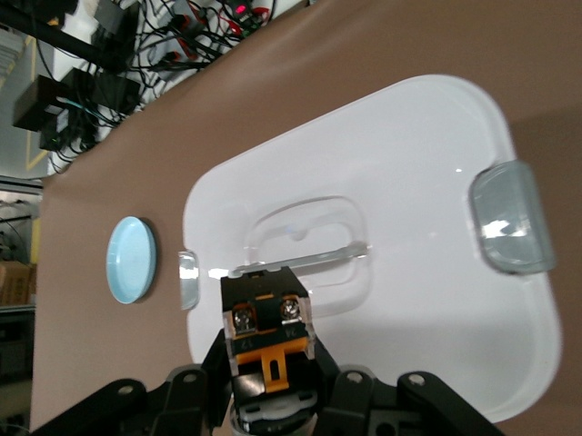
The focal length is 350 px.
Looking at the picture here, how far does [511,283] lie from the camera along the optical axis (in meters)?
0.202

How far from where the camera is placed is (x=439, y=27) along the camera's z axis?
0.399 metres

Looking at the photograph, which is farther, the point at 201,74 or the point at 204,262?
the point at 201,74

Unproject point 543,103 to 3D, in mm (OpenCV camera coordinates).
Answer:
(237, -111, 331)

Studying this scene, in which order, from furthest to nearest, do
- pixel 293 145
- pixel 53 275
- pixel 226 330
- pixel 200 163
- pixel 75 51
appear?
1. pixel 53 275
2. pixel 75 51
3. pixel 200 163
4. pixel 293 145
5. pixel 226 330

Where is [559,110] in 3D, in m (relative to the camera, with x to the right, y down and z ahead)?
(0.247, -0.101, 0.323)

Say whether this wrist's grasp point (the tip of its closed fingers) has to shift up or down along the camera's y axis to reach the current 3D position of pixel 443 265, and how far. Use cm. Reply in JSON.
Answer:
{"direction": "up", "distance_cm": 3.0}

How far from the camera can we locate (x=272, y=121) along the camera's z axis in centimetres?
54.1

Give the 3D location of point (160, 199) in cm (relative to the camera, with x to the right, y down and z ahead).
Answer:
(-27.0, -4.1, 71.5)

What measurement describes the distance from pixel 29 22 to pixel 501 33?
0.956 m

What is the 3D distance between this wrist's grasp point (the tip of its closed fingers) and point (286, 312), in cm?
5.0

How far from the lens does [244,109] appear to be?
0.584 m

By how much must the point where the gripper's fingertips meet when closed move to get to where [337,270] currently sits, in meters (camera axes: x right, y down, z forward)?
(0.046, -0.020, 0.111)

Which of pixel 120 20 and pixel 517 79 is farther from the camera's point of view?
pixel 120 20

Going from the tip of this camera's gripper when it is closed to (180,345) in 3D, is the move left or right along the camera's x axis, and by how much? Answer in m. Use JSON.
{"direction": "left", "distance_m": 0.192}

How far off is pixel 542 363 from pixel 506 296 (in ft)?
0.128

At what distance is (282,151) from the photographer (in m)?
0.321

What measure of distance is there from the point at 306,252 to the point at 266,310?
6.89 inches

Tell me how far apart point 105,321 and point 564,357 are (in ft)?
2.794

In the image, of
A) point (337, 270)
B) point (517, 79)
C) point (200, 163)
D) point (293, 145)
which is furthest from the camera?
point (200, 163)

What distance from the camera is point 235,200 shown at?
1.153ft

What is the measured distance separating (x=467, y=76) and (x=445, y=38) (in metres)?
0.056

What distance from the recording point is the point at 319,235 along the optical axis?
29.0cm

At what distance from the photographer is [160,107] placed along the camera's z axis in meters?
0.752

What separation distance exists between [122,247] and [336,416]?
0.811 metres

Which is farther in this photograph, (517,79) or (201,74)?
(201,74)

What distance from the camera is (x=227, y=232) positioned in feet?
1.157
